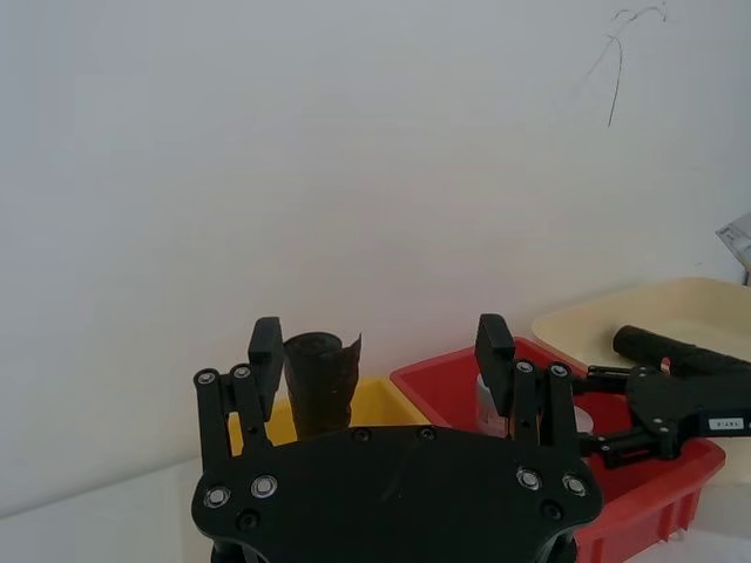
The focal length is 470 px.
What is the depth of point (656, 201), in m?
0.691
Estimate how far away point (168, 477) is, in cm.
46.4
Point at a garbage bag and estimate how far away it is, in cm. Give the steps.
Pixel: (320, 380)
Edges: (288, 385), (356, 385)
Size in pixels = 356 - 288 = 68 px
Physical size ~ 5.2 cm
Depth = focal length * physical size / size in pixels = 470 * 5.2 / 68 = 35.9 cm
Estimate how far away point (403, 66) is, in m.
0.478
